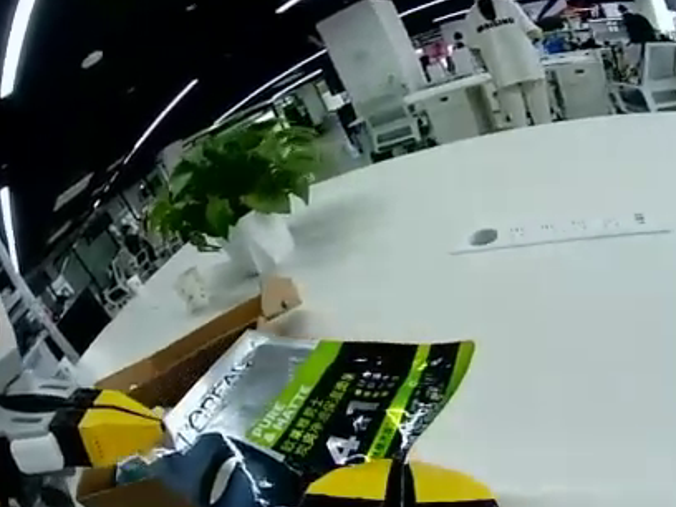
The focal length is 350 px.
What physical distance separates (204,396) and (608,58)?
10.913 ft

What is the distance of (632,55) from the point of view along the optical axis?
1.60m

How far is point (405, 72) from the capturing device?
4835mm

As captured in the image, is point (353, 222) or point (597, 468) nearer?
point (597, 468)

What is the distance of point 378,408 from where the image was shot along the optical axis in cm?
13.3

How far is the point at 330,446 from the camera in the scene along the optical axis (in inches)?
4.93

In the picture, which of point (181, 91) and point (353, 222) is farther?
point (181, 91)

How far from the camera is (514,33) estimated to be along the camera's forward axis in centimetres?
188.8

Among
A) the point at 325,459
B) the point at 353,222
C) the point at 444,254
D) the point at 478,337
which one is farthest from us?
the point at 353,222

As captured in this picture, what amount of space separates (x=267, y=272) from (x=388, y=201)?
0.963 ft

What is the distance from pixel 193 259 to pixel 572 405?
1353 millimetres

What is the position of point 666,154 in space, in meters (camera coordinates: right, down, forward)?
(0.551, -0.203, 0.391)

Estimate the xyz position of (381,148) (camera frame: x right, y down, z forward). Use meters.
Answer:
(0.395, -1.024, 3.270)

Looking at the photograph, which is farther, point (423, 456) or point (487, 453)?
point (423, 456)

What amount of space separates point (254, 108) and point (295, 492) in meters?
6.69

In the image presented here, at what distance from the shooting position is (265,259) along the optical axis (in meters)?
0.71

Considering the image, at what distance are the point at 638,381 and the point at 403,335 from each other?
0.23 meters

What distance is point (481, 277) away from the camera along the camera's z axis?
369 millimetres

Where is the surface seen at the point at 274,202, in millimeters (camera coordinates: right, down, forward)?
(-120, -95, 643)

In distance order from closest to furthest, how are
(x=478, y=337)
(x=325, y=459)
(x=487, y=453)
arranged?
(x=325, y=459) < (x=487, y=453) < (x=478, y=337)

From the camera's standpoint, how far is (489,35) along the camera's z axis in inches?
78.29

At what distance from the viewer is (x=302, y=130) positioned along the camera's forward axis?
67.6 cm

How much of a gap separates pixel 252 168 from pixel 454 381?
59.9 cm
